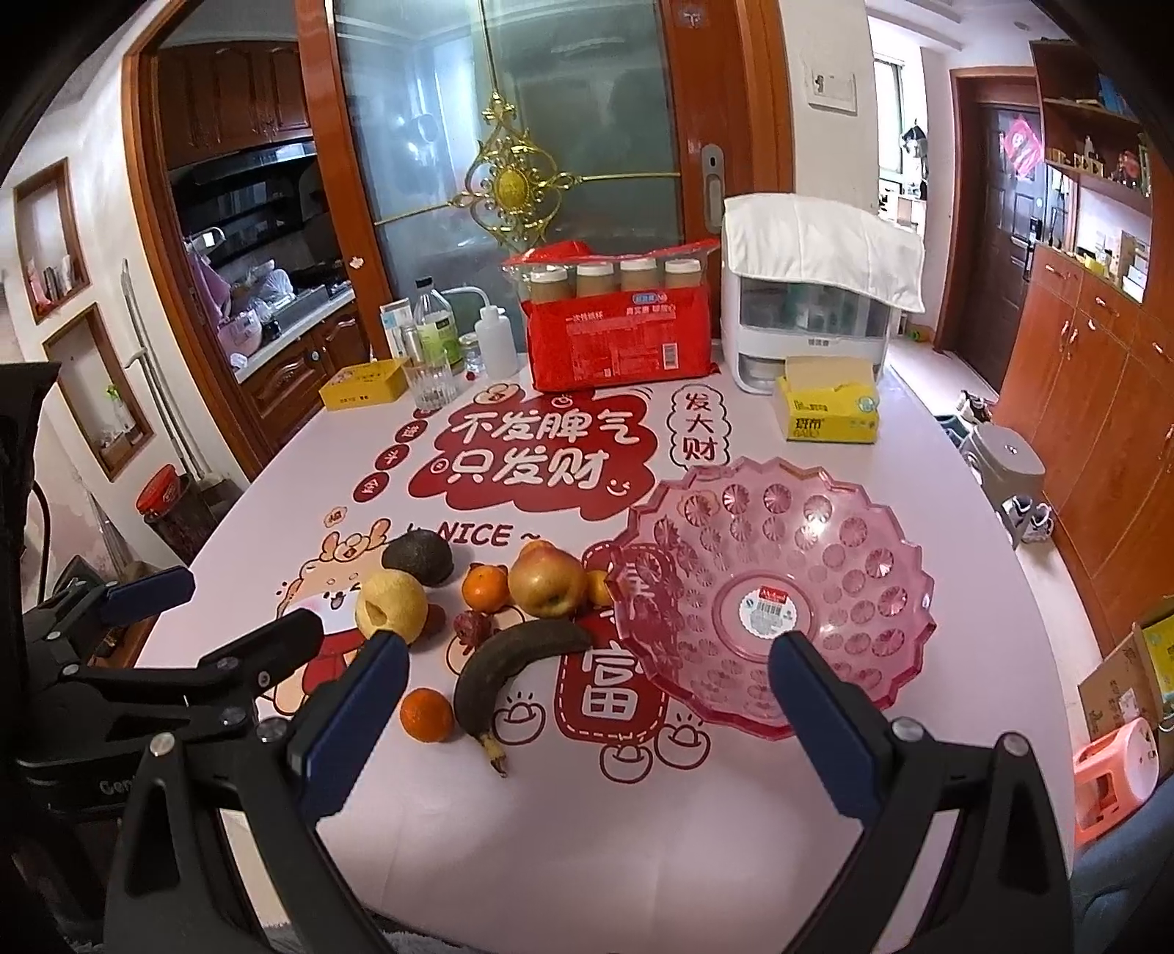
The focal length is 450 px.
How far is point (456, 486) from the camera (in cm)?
55.7
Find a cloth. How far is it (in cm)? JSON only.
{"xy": [776, 236], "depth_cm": 46.0}
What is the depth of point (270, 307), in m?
1.312
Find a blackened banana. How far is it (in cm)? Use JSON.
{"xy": [532, 641], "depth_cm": 35.7}
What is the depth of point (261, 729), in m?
0.066
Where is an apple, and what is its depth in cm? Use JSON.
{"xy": [548, 581], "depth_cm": 35.7}
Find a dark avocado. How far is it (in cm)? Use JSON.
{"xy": [422, 555], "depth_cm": 41.5}
